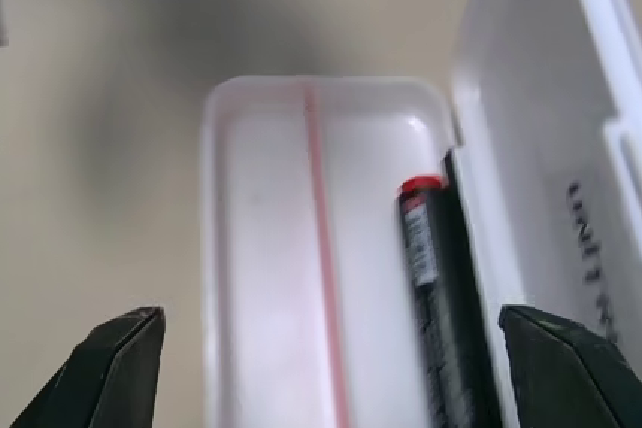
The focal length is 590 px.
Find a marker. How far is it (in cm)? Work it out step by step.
Pixel: (463, 400)
Edges: (425, 377), (490, 367)
Span in pixels = √((490 - 425)² + (377 - 367)²) = 66 px
Physical span ≈ 1.9 cm
Depth = focal length · physical span / span in pixels = 590 · 1.9 / 66 = 17.0 cm
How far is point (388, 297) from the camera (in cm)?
19.2
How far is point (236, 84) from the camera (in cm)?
21.7
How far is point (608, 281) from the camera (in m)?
0.125
